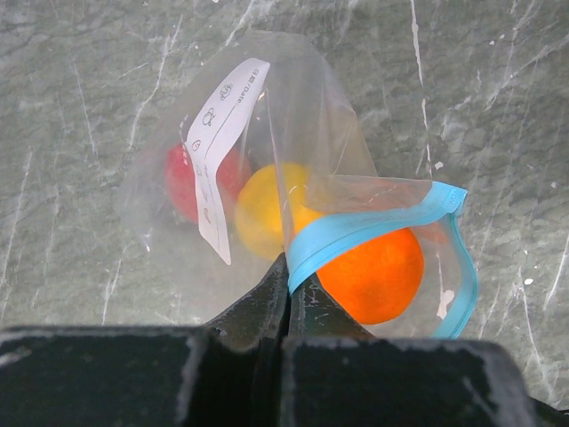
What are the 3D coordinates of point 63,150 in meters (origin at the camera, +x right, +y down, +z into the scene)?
(-0.207, -0.059, 0.375)

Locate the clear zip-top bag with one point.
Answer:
(291,160)

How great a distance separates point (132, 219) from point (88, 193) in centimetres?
4.8

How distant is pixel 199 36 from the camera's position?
1.174 feet

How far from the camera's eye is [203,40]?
358 mm

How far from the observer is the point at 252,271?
0.36m

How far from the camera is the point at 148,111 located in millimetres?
366

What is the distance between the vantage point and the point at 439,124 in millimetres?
346

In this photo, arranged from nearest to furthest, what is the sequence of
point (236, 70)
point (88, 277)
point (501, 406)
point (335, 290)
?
point (501, 406)
point (335, 290)
point (236, 70)
point (88, 277)

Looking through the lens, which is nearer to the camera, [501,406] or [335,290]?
[501,406]

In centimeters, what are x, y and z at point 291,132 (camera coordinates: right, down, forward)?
(0.7, -7.5, 35.7)

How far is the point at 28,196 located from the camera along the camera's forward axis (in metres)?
0.38

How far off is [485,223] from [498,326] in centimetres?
10.1

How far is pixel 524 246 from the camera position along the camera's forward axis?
0.35m

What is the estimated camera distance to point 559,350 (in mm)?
351

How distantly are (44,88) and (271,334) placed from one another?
0.40 metres

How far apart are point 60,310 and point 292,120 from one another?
0.948 feet

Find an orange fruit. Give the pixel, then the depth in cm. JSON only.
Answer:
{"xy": [376, 276], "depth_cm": 22.3}

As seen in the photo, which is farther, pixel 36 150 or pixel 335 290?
pixel 36 150
